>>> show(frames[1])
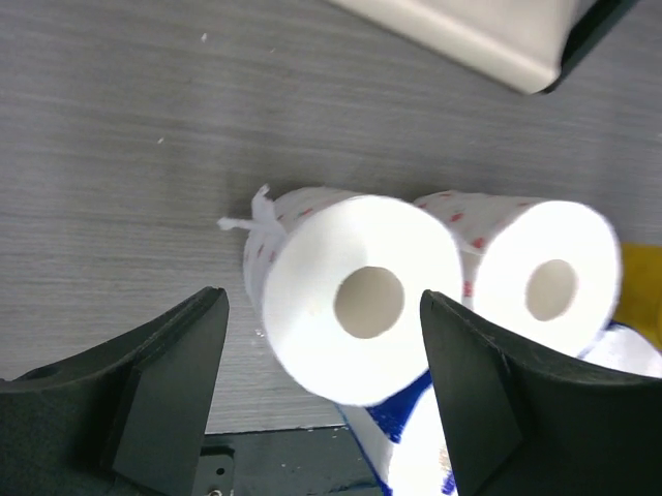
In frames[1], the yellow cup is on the right.
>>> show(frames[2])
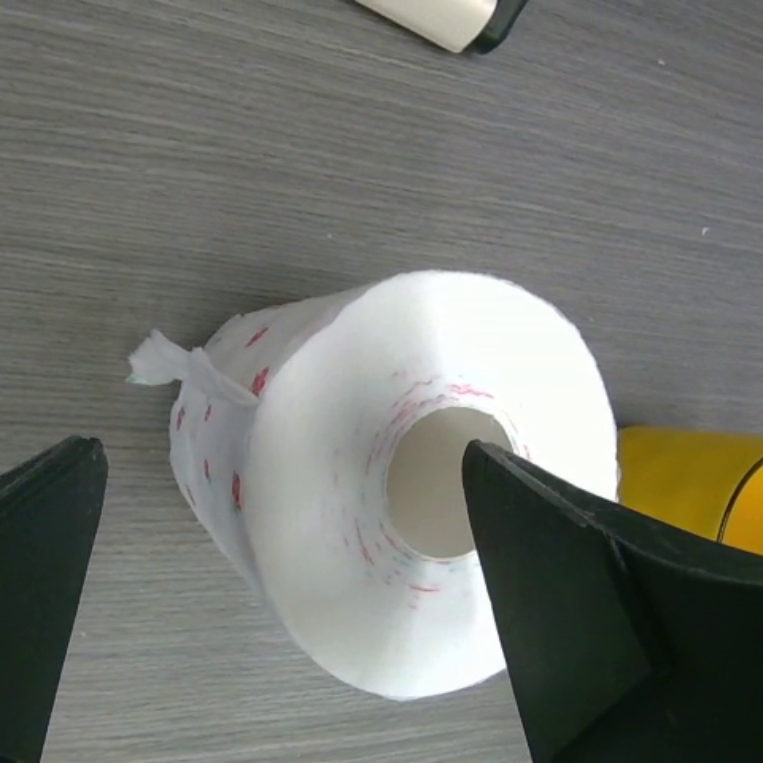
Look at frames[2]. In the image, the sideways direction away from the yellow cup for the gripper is left.
